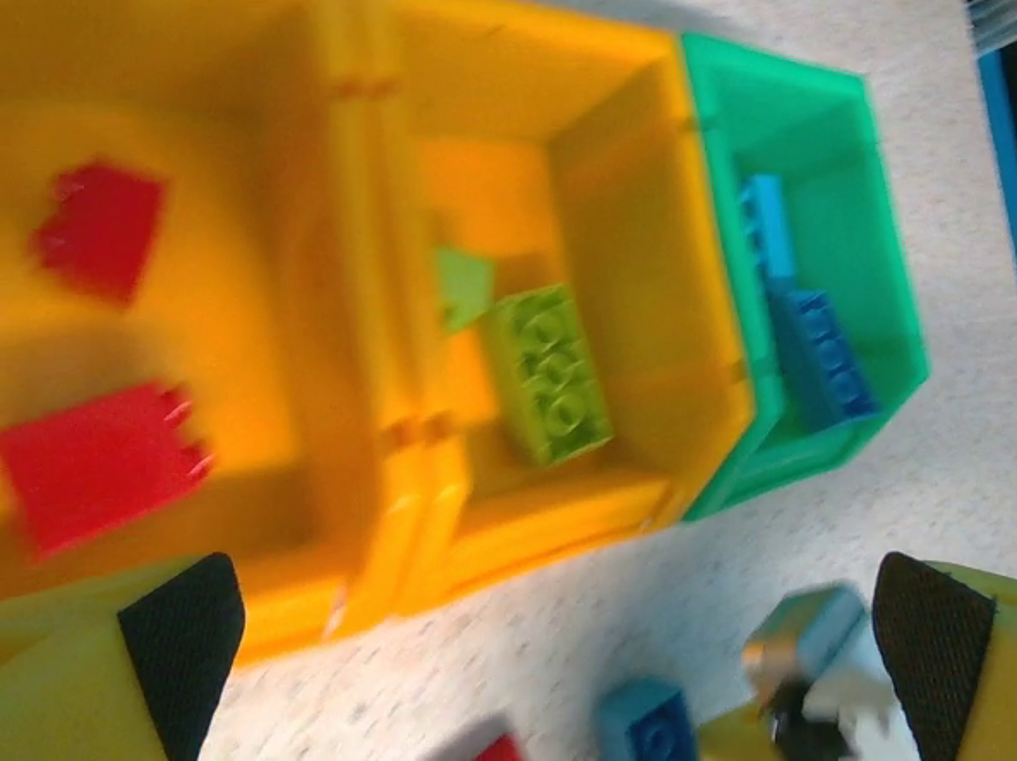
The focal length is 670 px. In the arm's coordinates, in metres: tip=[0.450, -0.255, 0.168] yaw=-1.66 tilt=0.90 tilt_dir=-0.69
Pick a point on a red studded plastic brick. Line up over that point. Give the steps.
Red studded plastic brick: pixel (93, 465)
Going straight down, the gripper lands at: (306, 544)
Offset right in the picture ≈ -0.056 m
Offset up in the picture ≈ 0.020 m
Picture right, in the arm's axes = (cos(yaw), sin(yaw)) = (cos(-1.66), sin(-1.66)) = (-0.089, -0.996)
Picture up, in the arm's axes = (-sin(yaw), cos(yaw)) = (0.996, -0.089)
Move = offset right × picture right + offset up × picture up = -0.056 × (-0.089, -0.996) + 0.020 × (0.996, -0.089) = (0.025, 0.054) m
Goal = tip + move = (0.450, -0.255) + (0.025, 0.054) = (0.475, -0.201) m
Length of the move = √(0.025² + 0.054²) = 0.060 m
Lined up before moving (within 0.02 m)? 0.060 ≥ 0.02, so no
